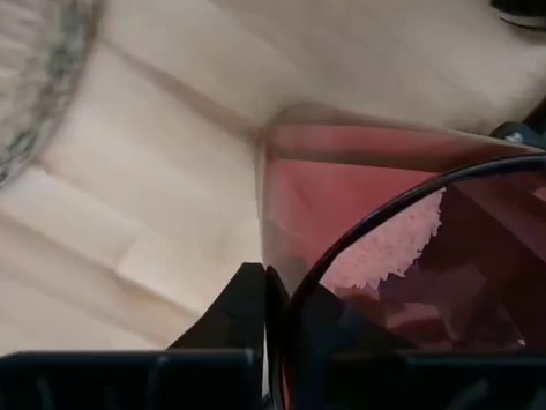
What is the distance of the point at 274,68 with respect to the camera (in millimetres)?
216

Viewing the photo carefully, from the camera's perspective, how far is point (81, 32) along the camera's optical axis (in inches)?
7.52

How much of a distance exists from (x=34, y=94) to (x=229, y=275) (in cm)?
17.0

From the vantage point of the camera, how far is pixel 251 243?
0.261 metres

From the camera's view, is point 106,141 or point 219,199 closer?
point 106,141

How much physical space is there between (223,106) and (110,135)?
0.234ft

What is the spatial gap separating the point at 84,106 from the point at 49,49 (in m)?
0.035

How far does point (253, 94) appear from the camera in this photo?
0.220m

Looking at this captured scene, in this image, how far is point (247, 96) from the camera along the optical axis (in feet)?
0.723

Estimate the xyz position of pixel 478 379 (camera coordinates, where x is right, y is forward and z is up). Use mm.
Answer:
(20, 37, -17)

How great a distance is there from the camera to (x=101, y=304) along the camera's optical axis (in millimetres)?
270

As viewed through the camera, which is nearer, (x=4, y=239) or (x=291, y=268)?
(x=291, y=268)

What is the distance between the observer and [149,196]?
0.239 meters

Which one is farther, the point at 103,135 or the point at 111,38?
the point at 103,135

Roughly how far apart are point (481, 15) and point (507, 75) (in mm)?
39

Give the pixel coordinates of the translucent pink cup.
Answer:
[413,230]

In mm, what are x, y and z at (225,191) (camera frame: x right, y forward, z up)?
(-31, 243, 9)

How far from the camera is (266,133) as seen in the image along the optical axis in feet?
0.757
